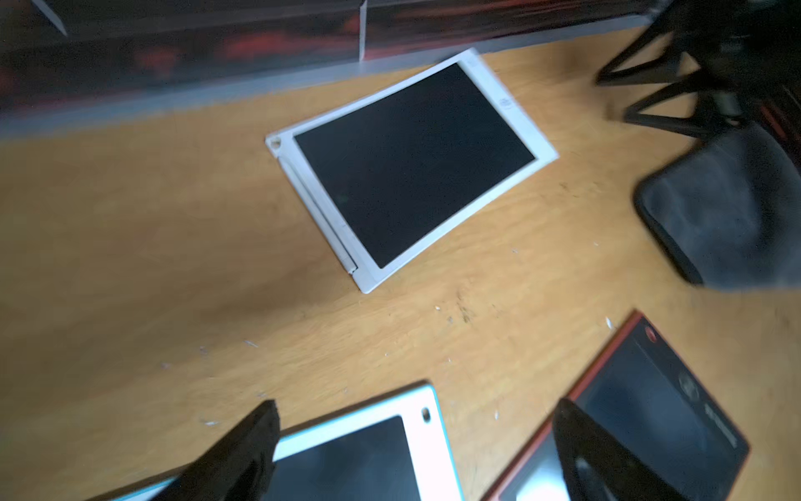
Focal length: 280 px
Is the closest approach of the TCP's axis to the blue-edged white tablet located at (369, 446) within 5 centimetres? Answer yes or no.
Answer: no
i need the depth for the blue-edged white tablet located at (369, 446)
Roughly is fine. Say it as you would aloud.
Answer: twenty centimetres
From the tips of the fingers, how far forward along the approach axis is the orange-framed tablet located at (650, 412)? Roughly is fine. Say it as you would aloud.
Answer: ten centimetres
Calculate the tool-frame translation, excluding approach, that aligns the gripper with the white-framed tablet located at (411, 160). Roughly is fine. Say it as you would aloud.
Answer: zero centimetres right / four centimetres up
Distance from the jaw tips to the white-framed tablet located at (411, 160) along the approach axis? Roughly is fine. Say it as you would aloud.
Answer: twenty-two centimetres
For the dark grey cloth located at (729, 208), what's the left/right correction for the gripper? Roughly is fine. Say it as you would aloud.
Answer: thirty-five centimetres right
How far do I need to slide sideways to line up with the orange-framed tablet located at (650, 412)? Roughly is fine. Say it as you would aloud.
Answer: twenty-one centimetres right
